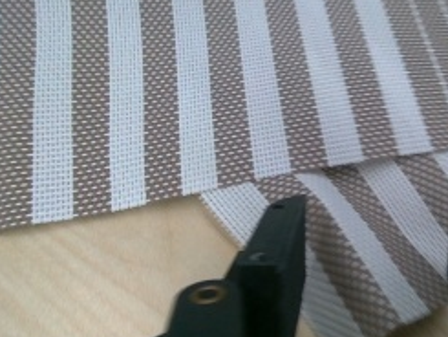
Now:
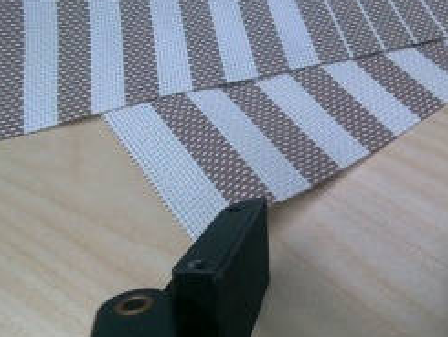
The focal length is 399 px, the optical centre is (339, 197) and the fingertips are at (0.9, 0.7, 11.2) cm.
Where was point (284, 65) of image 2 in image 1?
[393, 148]
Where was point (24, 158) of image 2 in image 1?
[117, 246]
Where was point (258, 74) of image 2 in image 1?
[364, 157]
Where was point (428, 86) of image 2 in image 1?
out of view
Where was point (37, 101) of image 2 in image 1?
[124, 182]
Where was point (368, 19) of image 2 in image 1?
out of view
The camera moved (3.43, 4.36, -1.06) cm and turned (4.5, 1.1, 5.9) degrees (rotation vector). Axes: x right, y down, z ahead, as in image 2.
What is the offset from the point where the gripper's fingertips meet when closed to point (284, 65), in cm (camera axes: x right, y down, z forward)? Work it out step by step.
In image 1: (393, 148)
Lens distortion: small
With the camera's turn undone = (393, 148) rotated by (-4.5, -1.1, -5.9) degrees = (381, 175)
Disparity in y = 175 - 65 = 110 px
Pixels from centre = 175 - 197 = -22 px
Depth = (focal length * move down - pixels from centre * move ahead) / disparity = (399 * 4.36 - (-22) * (-1.06)) / 110 = (1739.64 - 23.32) / 110 = 1716.32 / 110 = 15.6 cm
Right of the camera = (x - centre x) * depth / focal length = (284 - 339) * 15.6 / 399 = -2.2 cm
Down from the camera = (y - centre y) * depth / focal length = (65 - 197) * 15.6 / 399 = -5.2 cm
Offset = (right, down, depth) - fingertips = (-2.2, -5.2, 15.6) - (0.9, 0.7, 11.2) = (-3.1, -5.9, 4.4) cm
Between the fingers? no
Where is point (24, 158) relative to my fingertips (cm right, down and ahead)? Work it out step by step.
In image 1: (117, 246)
Lens distortion: small
With the camera's turn undone = (117, 246) rotated by (-4.5, -1.1, -5.9) degrees = (111, 303)
Disparity in y = 303 - 158 = 145 px
Pixels from centre = 303 - 197 = 106 px
Depth = (focal length * move down - pixels from centre * move ahead) / disparity = (399 * 4.36 - 106 * (-1.06)) / 145 = (1739.64 - (-112.36)) / 145 = 1852 / 145 = 12.8 cm
Right of the camera = (x - centre x) * depth / focal length = (24 - 339) * 12.8 / 399 = -10.1 cm
Down from the camera = (y - centre y) * depth / focal length = (158 - 197) * 12.8 / 399 = -1.3 cm
Offset = (right, down, depth) - fingertips = (-10.1, -1.3, 12.8) - (0.9, 0.7, 11.2) = (-11.0, -2.0, 1.6) cm
Between the fingers? no
